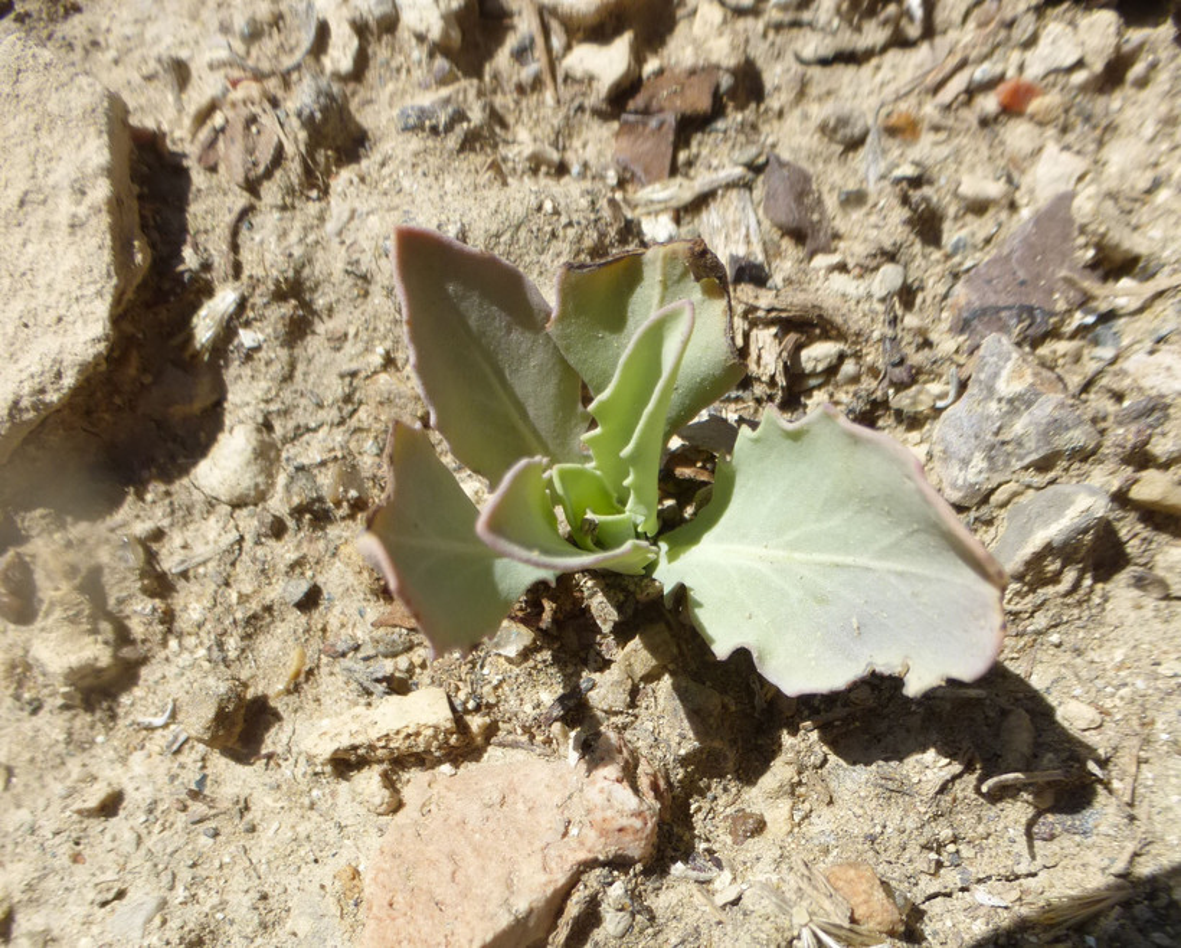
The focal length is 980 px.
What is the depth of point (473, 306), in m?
0.126
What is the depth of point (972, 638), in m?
0.102
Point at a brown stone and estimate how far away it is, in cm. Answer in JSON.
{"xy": [679, 94], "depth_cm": 16.4}
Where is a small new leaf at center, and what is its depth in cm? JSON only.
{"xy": [640, 412], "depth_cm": 12.6}
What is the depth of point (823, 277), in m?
0.152
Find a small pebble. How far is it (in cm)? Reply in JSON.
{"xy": [239, 467], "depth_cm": 14.8}
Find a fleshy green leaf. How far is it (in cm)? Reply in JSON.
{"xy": [834, 564], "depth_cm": 11.5}
